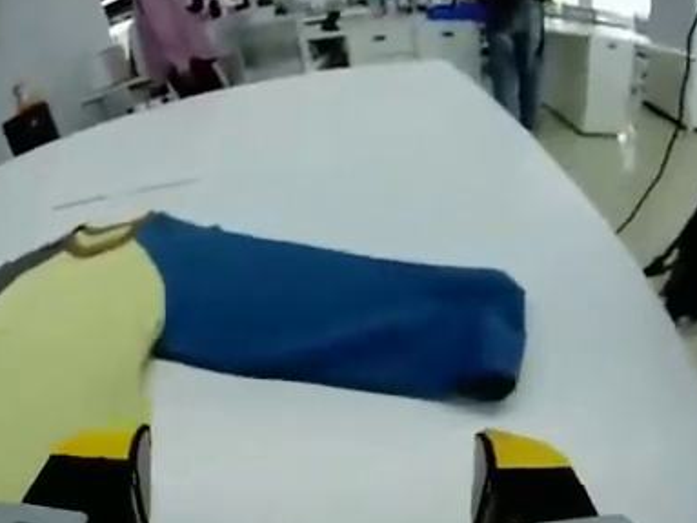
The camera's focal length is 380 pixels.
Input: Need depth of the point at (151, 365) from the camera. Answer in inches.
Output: Approx. 9.3 inches.
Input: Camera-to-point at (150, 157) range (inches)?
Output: Approx. 23.2 inches.
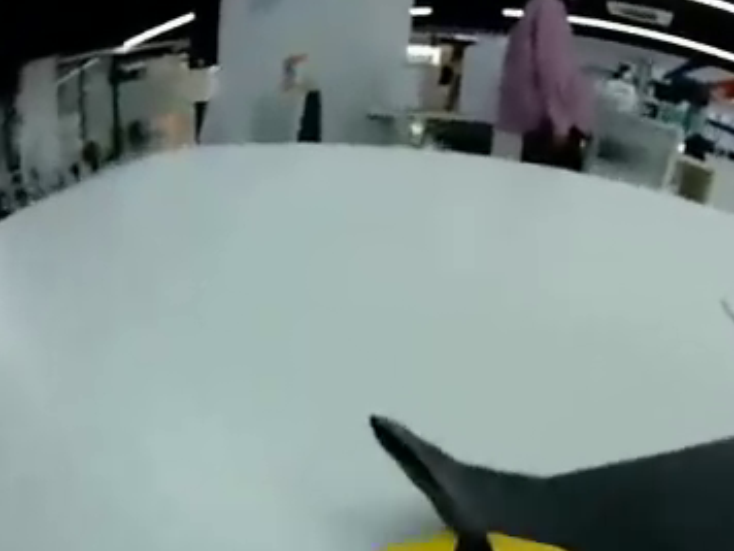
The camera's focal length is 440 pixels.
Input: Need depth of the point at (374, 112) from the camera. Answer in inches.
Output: Approx. 103.8 inches.
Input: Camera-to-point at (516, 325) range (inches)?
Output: Approx. 13.3 inches.
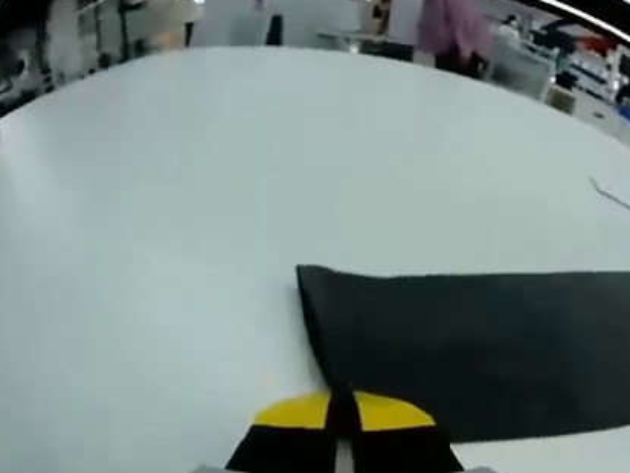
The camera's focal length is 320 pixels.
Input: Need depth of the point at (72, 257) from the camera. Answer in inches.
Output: Approx. 7.3 inches.
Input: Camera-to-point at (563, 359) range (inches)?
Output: Approx. 5.0 inches.
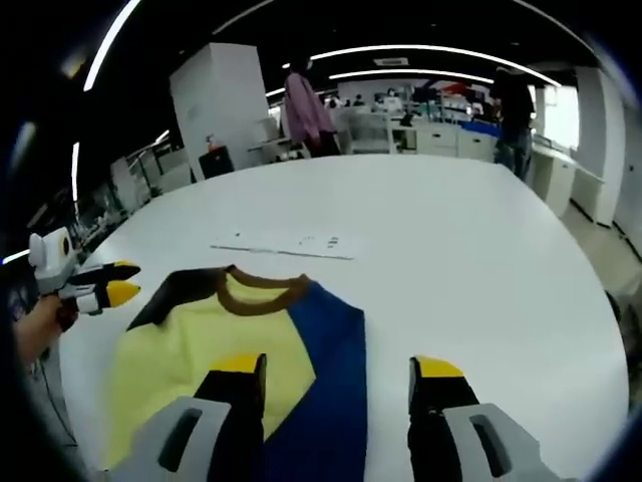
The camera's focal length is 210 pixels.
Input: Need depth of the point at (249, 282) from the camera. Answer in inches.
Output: Approx. 10.3 inches.
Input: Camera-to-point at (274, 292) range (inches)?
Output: Approx. 9.5 inches.
